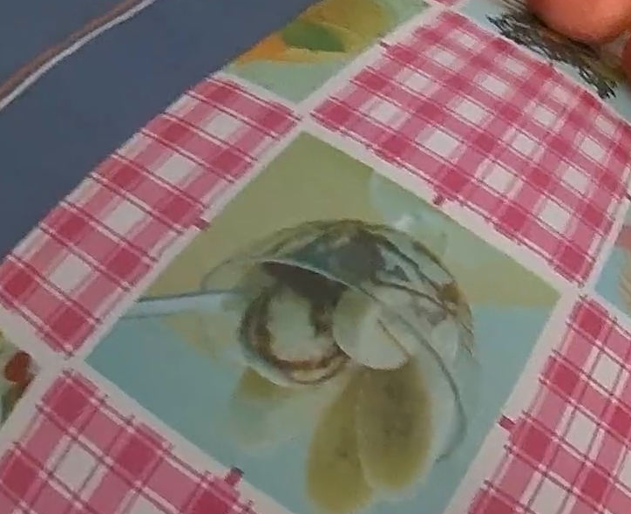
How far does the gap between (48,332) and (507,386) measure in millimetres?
148

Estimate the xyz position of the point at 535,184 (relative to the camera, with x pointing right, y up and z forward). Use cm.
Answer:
(8.8, 3.3, 20.6)

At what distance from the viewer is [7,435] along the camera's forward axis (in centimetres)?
13.6

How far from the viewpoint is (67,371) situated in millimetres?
149

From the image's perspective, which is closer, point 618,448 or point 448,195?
point 618,448

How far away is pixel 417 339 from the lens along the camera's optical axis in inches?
6.53

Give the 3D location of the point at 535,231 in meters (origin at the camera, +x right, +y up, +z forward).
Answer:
(0.083, 0.013, 0.193)

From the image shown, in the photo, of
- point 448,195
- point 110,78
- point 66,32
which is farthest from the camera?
point 66,32

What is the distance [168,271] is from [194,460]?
0.062m

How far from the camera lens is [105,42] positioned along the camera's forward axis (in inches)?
9.22

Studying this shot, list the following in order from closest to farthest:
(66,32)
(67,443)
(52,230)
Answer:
(67,443), (52,230), (66,32)

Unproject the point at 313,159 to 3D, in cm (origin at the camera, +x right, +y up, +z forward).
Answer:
(-0.1, 3.7, 20.0)

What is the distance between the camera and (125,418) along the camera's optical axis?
143 mm

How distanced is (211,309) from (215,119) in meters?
0.084

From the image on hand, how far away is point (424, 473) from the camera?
0.144 metres

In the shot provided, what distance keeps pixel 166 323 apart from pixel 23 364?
49 millimetres

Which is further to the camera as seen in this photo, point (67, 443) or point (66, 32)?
point (66, 32)

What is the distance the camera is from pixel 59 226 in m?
0.176

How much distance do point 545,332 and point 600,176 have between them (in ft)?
0.299

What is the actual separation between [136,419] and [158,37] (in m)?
0.182

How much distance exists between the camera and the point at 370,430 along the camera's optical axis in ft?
0.488

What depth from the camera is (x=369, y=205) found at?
19.1cm

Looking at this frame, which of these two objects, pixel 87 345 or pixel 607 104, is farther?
pixel 607 104
